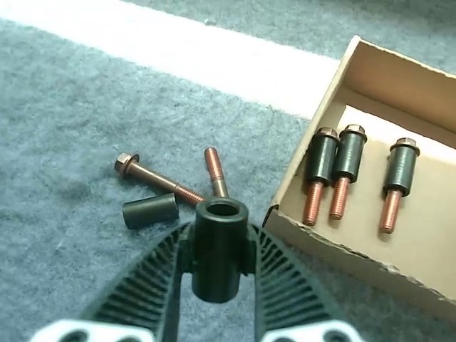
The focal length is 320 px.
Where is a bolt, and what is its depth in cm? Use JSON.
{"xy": [127, 165], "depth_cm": 22.4}
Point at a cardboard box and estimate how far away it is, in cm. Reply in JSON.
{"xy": [382, 90], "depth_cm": 26.9}
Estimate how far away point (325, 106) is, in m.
0.210
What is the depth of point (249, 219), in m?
0.226
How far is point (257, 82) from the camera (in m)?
0.283
